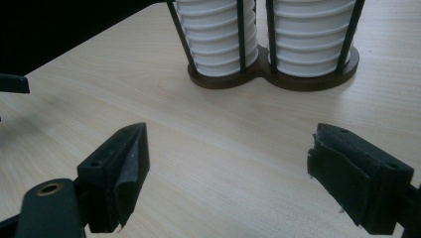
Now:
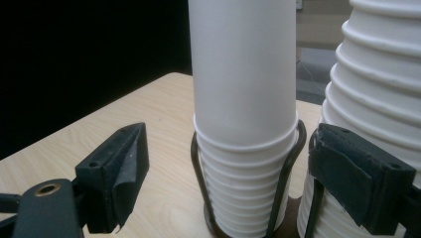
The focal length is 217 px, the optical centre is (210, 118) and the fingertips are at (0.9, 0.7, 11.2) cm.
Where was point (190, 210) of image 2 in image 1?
[176, 77]
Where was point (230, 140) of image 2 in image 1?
out of view
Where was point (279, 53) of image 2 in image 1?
out of view
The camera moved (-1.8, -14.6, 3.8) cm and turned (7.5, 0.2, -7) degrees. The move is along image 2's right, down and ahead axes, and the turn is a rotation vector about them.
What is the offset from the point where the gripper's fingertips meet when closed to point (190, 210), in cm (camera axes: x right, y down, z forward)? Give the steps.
Same point in image 1: (176, 77)
Lens distortion: small
Without the rotation = (176, 77) rotated by (-7.5, -0.2, 7) degrees = (179, 102)
Shift in y = 102 - 210 = -108 px
Pixels from centre = 102 - 118 = -16 px
Depth = (focal length · move down - pixels from centre · move ahead) / shift = (217 · (-14.6) - (-16) · 3.8) / (-108) = (-3168.2 - (-60.8)) / (-108) = -3107.4 / (-108) = 28.8 cm
Right of the camera = (x - centre x) · depth / focal length = (190 - 210) · 28.8 / 217 = -2.7 cm
Down from the camera = (y - centre y) · depth / focal length = (210 - 118) · 28.8 / 217 = 12.2 cm
Offset = (right, down, depth) - fingertips = (-2.7, 12.2, 28.8) - (0.9, 0.7, 11.2) = (-3.6, 11.5, 17.6) cm
Would closing now pinch that exact spot? no
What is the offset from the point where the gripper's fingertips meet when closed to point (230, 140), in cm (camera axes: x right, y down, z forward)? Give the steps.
Same point in image 1: out of view, so can't triangulate
Depth ≈ 15.7 cm
Right of the camera = (x - centre x) · depth / focal length = (230 - 210) · 15.7 / 217 = 1.4 cm
Down from the camera = (y - centre y) · depth / focal length = (140 - 118) · 15.7 / 217 = 1.6 cm
Offset = (right, down, depth) - fingertips = (1.4, 1.6, 15.7) - (0.9, 0.7, 11.2) = (0.5, 0.9, 4.5) cm
Would closing now pinch that exact spot? no
